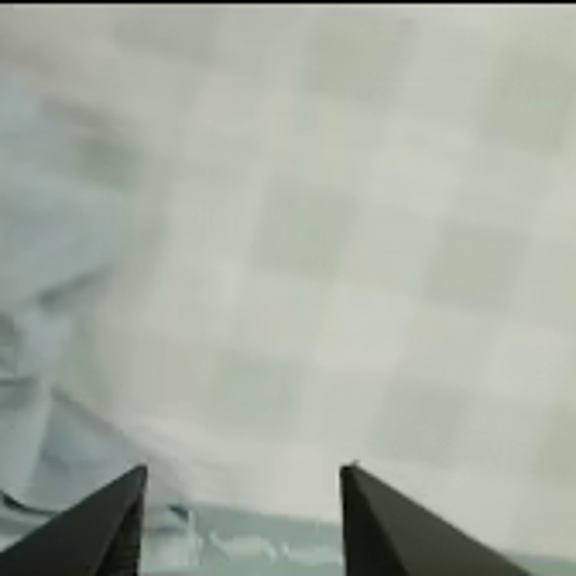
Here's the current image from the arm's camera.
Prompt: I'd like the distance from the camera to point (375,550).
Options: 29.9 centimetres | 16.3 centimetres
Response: 16.3 centimetres

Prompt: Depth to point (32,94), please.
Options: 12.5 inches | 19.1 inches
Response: 12.5 inches

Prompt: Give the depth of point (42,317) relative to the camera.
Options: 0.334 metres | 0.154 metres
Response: 0.334 metres

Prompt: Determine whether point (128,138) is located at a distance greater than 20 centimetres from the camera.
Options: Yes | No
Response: Yes

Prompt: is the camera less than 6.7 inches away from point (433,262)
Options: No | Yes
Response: No

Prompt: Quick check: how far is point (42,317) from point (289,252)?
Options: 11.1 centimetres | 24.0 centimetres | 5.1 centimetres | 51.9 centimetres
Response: 11.1 centimetres

